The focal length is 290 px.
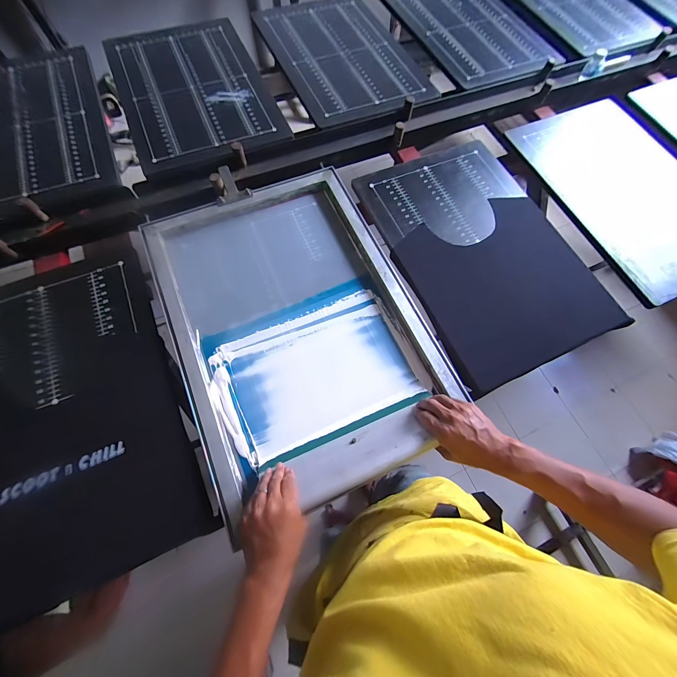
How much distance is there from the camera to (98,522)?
641 mm

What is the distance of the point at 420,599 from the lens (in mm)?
262

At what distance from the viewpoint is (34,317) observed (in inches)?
22.70

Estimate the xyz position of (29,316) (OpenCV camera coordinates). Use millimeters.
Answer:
(-607, -43, 575)

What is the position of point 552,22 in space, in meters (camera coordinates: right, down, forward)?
(0.726, -1.071, 0.990)

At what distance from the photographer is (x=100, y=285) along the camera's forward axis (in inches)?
23.60

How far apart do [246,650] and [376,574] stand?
0.541 feet

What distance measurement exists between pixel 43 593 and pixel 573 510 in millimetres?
912

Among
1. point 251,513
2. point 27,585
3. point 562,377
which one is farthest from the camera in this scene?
point 562,377

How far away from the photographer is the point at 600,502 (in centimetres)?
34.9

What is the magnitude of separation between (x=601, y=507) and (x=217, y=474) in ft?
1.749

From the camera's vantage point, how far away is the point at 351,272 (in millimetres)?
652

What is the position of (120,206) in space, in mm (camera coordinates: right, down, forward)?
(-505, -307, 677)

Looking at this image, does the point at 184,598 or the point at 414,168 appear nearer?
the point at 414,168

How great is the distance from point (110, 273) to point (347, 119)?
70.7 cm

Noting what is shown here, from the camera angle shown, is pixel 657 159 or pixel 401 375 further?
pixel 657 159

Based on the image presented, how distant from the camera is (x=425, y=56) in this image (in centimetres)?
96.4

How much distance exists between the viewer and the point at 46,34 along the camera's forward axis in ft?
4.655

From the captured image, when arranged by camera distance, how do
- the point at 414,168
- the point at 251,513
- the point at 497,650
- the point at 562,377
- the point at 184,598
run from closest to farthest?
the point at 497,650 → the point at 251,513 → the point at 414,168 → the point at 184,598 → the point at 562,377

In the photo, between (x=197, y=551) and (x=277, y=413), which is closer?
(x=277, y=413)

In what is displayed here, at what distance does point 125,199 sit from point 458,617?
91.3cm

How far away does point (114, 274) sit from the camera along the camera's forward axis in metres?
0.614

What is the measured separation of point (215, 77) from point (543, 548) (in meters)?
1.856
